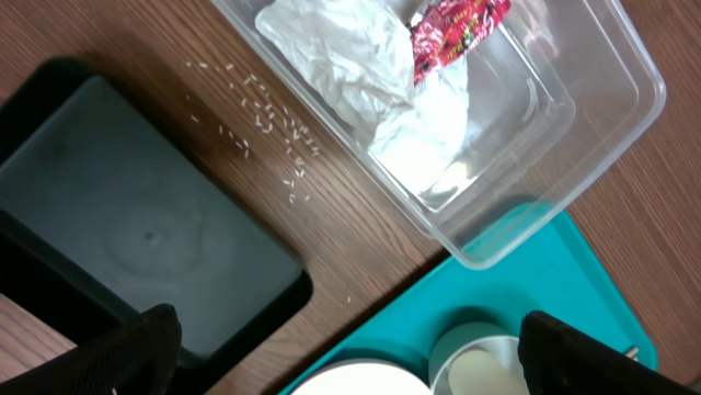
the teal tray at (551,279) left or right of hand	right
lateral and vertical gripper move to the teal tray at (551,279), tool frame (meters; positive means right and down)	(0.220, 0.179)
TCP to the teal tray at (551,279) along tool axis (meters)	0.241
